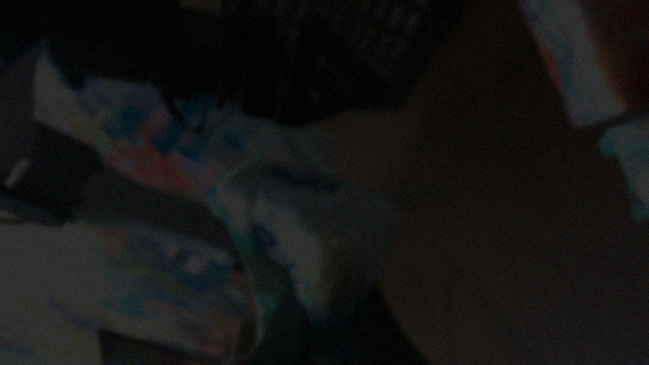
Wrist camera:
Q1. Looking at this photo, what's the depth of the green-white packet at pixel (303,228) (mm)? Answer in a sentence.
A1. I'd say 80 millimeters.

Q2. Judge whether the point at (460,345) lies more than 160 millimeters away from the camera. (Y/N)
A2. Y

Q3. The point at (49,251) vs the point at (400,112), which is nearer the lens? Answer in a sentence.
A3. The point at (400,112) is closer.

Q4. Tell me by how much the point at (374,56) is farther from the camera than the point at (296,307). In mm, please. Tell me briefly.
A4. 367 millimeters.

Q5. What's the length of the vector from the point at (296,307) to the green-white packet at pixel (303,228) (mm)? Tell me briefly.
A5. About 18 millimeters, straight-line.

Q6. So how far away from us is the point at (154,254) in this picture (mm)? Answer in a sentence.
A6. The depth is 1378 millimeters.

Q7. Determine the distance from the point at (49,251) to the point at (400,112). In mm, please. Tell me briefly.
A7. Best guess: 1558 millimeters.

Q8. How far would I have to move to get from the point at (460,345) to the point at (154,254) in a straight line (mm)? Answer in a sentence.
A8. I get 1405 millimeters.

